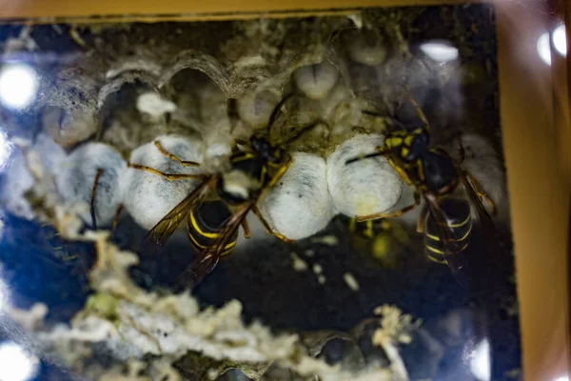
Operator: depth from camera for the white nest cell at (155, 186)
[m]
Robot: The z-distance from the camera to the white nest cell at (155, 186) is 0.054 m.
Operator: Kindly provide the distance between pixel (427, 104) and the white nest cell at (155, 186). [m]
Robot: Measured in 3D, the distance from pixel (427, 104) to the white nest cell at (155, 186) is 0.021 m.
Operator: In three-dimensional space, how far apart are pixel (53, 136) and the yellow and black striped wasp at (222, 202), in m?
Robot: Going straight from pixel (53, 136) to the yellow and black striped wasp at (222, 202) covers 0.014 m.
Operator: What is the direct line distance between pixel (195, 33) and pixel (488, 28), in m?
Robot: The direct distance between pixel (195, 33) and pixel (488, 28) works out to 0.021 m.
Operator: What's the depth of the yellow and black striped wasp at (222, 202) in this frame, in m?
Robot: The picture puts the yellow and black striped wasp at (222, 202) at a depth of 0.054 m.
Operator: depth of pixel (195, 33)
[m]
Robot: From the viewpoint of this photo, pixel (195, 33) is 0.055 m away.
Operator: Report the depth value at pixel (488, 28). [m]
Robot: In this image, the depth of pixel (488, 28) is roughly 0.055 m.
